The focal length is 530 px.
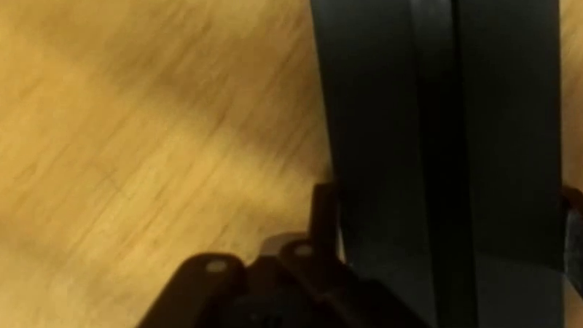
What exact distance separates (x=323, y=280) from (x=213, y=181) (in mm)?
73

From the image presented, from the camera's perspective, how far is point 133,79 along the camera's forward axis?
16.3 centimetres

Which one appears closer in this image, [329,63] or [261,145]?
[329,63]

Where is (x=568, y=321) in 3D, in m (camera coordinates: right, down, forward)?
(0.093, 0.053, 0.172)

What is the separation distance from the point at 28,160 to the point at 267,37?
0.084 m

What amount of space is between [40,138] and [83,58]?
0.096 ft

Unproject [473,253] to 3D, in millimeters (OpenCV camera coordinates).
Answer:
(55, 27, 157)

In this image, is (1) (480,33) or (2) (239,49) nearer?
(1) (480,33)

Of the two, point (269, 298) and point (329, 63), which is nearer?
point (269, 298)

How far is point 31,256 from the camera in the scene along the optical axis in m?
0.186

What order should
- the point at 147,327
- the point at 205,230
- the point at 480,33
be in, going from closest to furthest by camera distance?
the point at 147,327, the point at 480,33, the point at 205,230

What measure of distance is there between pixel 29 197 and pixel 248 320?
99 millimetres

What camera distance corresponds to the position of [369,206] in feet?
0.505

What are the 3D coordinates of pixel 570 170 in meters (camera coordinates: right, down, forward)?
(0.085, 0.002, 0.156)

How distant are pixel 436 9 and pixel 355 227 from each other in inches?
2.59

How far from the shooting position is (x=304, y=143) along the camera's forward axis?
0.536ft

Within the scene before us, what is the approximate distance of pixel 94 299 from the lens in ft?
0.618

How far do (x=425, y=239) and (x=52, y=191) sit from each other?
117 mm

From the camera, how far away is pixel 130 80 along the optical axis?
16.4cm

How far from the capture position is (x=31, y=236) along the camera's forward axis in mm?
184

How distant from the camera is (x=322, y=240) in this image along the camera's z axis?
0.128 meters

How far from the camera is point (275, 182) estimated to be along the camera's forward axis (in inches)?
6.62

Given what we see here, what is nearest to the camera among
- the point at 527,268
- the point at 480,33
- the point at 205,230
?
the point at 480,33
